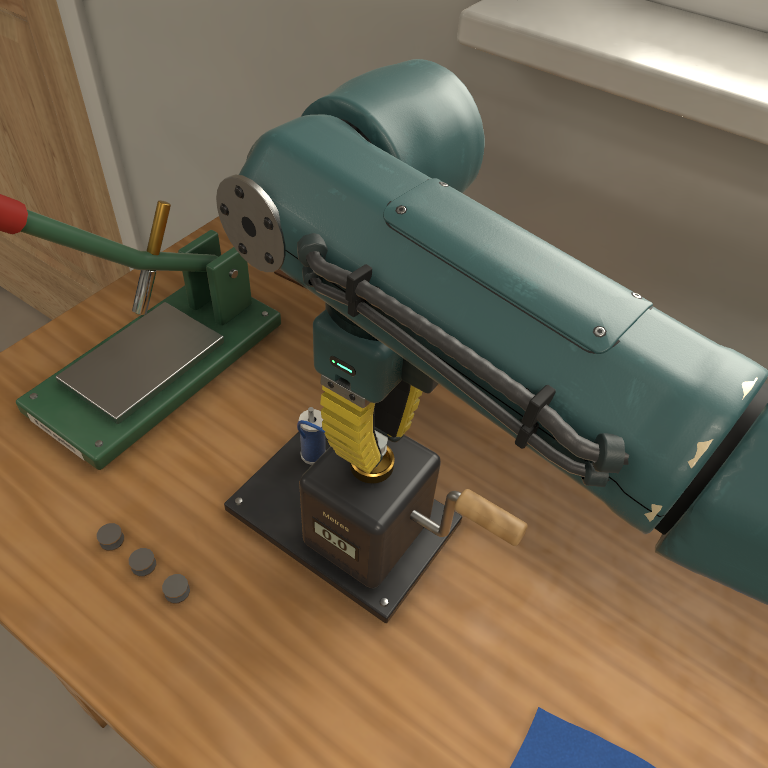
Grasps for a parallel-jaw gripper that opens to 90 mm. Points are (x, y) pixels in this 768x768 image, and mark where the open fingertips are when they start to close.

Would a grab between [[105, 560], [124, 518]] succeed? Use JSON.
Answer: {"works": true}

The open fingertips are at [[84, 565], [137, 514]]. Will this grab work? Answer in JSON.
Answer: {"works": true}

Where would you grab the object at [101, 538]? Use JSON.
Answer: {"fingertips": [[87, 550], [134, 527]]}

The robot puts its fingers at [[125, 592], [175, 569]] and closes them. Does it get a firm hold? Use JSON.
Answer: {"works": false, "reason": "slips"}

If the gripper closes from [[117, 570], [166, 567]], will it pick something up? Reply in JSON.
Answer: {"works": true}

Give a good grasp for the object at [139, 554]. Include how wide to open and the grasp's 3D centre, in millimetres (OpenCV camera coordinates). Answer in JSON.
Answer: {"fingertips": [[118, 575], [167, 552]], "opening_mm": 42, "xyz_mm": [-204, 152, 588]}

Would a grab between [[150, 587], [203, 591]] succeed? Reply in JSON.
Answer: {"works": true}

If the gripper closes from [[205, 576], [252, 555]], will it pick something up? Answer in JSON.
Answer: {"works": false, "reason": "misses"}

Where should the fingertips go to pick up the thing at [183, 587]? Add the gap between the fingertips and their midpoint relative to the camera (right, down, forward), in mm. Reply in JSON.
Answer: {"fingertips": [[151, 601], [201, 580]], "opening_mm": 42, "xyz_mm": [-171, 171, 574]}

